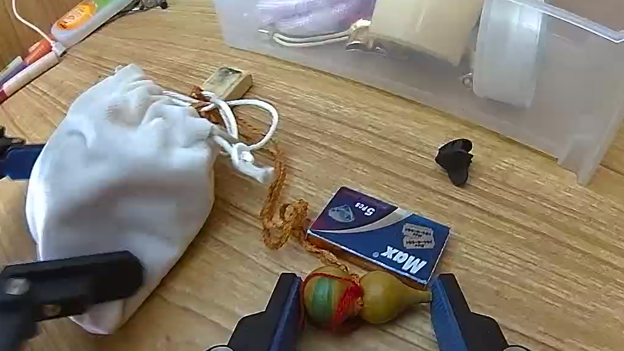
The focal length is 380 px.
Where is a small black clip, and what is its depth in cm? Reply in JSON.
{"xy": [455, 158], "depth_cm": 15.6}
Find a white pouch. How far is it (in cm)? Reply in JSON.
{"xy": [125, 184], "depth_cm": 10.7}
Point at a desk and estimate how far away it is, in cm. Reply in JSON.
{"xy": [612, 274], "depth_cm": 12.8}
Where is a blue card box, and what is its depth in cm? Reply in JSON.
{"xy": [379, 236], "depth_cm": 13.3}
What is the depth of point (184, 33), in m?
0.270
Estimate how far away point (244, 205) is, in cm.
15.4
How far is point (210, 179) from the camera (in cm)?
13.0
